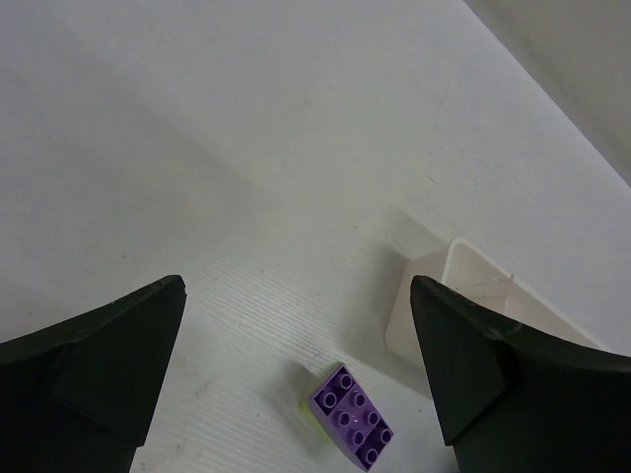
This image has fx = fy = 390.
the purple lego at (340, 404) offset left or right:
2.0 centimetres right
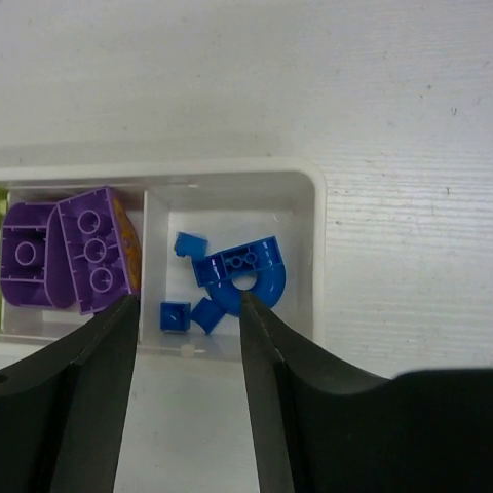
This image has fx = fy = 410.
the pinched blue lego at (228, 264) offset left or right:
2.0 centimetres right
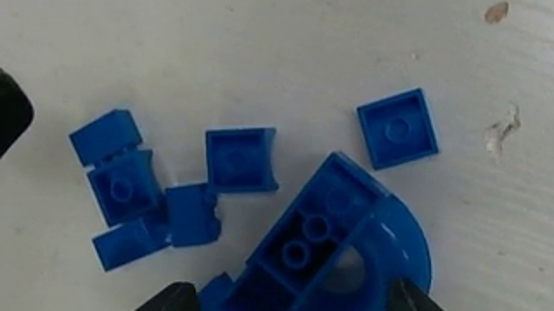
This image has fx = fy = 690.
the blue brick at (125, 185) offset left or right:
4.4 centimetres left
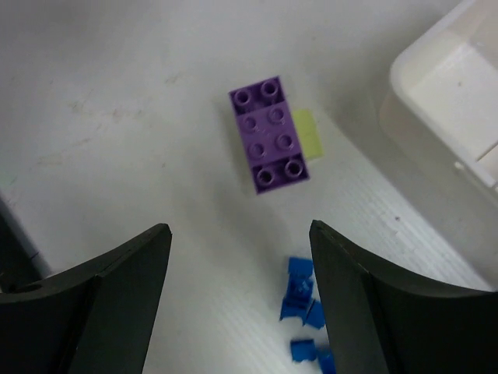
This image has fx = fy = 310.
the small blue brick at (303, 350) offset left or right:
3.9 centimetres right
